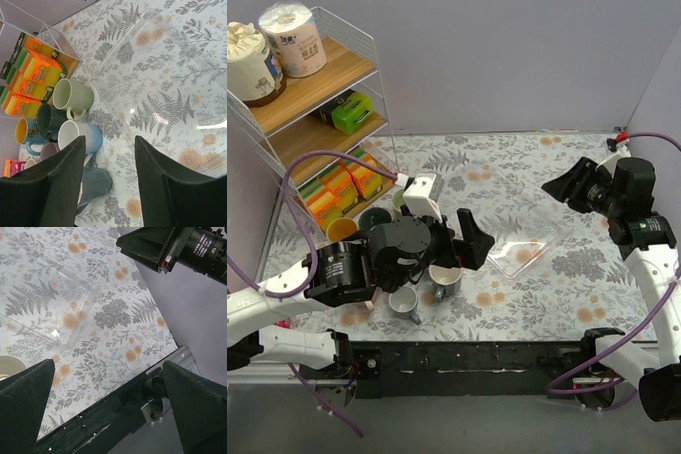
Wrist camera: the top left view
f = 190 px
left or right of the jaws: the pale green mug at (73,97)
Left
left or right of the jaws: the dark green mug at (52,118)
Left
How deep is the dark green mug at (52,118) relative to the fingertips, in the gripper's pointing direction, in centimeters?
25.7 cm
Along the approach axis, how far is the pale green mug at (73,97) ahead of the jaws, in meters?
0.277 m
